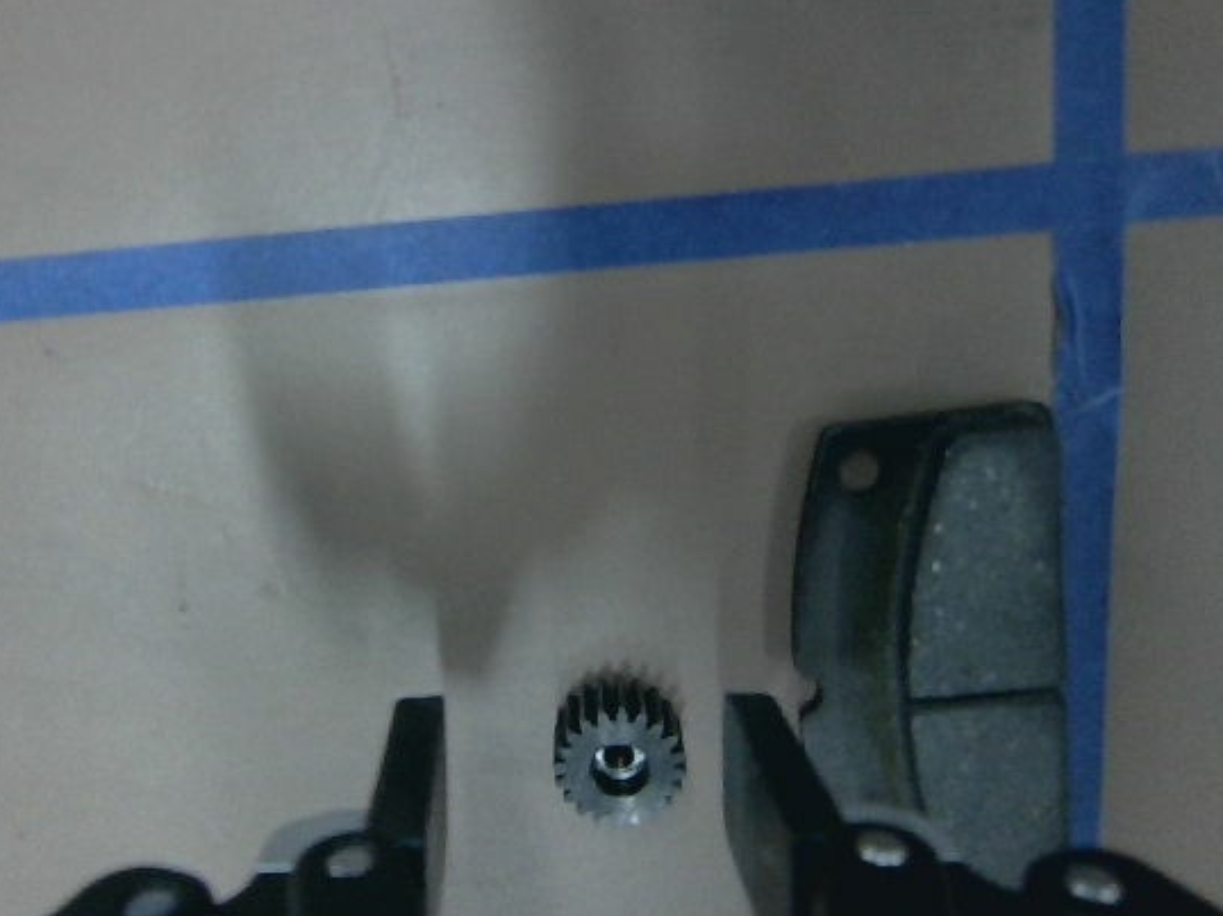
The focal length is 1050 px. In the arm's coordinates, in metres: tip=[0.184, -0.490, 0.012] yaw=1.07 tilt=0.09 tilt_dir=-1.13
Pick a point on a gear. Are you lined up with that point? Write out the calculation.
Gear: pixel (619, 733)
Where the gripper would land: (582, 712)
Error right in the picture ≈ 0.006 m
Error up in the picture ≈ -0.002 m
Picture right, in the arm's axes = (cos(yaw), sin(yaw)) = (cos(1.07), sin(1.07)) = (0.480, 0.877)
Picture up, in the arm's axes = (-sin(yaw), cos(yaw)) = (-0.877, 0.480)
Move = error right · picture right + error up · picture up = 0.006 · (0.480, 0.877) + (-0.002) · (-0.877, 0.480) = (0.005, 0.004) m
New position = tip + move = (0.184, -0.490) + (0.005, 0.004) = (0.189, -0.486) m
Length of the move = √(0.005² + 0.004²) = 0.006 m
Lined up (within 0.02 m)? 0.006 < 0.02, so yes
